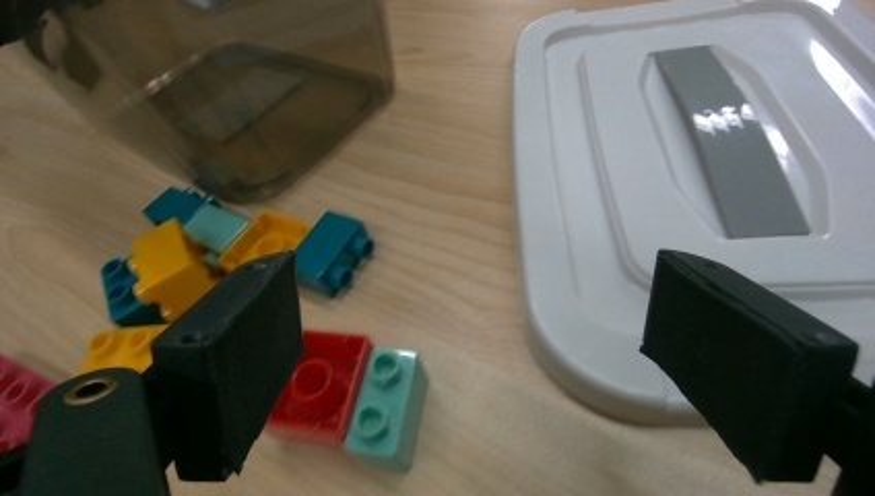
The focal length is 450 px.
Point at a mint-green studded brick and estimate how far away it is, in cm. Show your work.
Pixel: (213, 226)
Edges: (200, 242), (227, 211)
Size in pixels = sqrt((227 - 200)^2 + (242 - 211)^2) = 41 px
Actual size: about 1.8 cm
Depth = focal length * actual size / size in pixels = 450 * 1.8 / 41 = 19.8 cm
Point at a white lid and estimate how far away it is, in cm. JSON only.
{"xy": [616, 201], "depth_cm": 17.6}
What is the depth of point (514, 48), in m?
0.258
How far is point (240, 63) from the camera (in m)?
0.177
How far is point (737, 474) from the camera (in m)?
0.122
